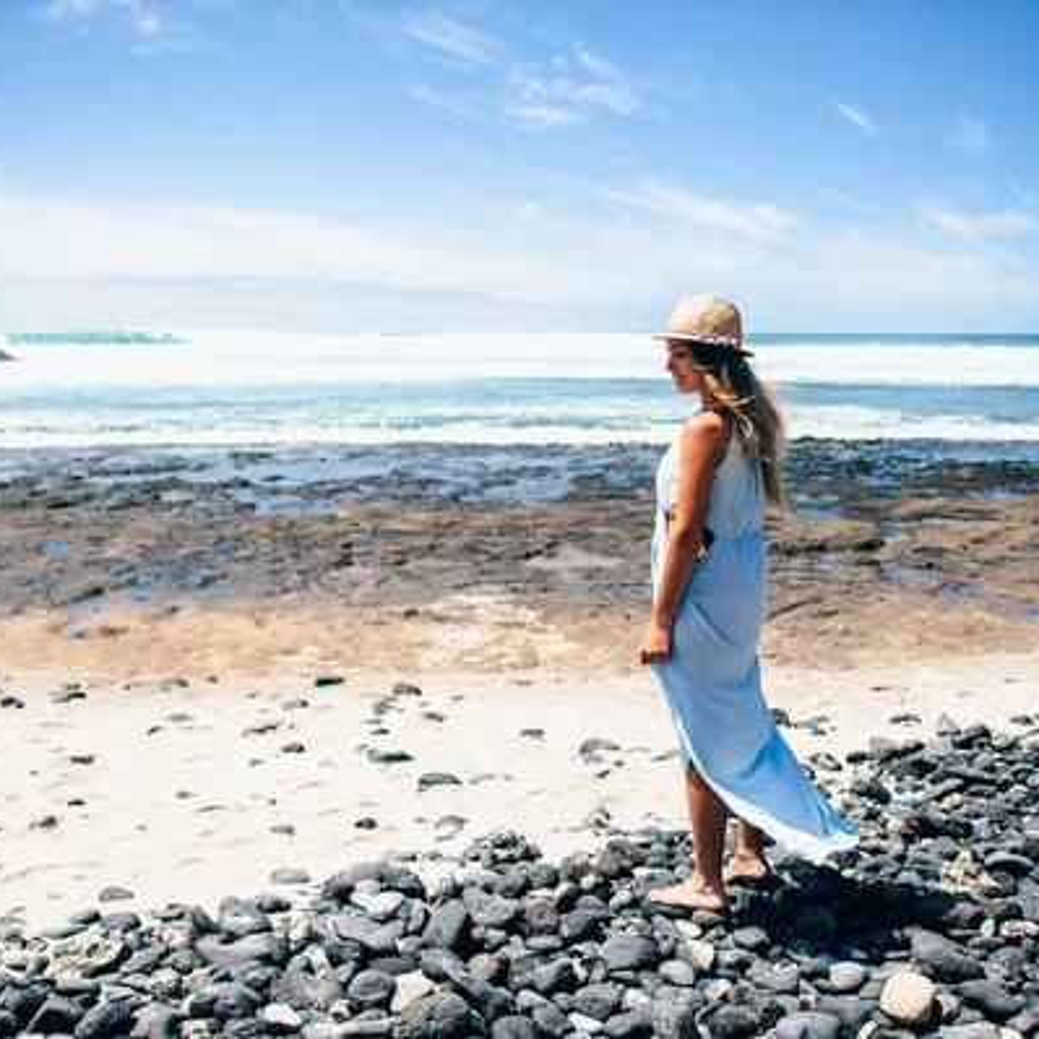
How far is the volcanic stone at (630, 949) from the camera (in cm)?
330.1
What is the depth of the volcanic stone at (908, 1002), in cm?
297.3
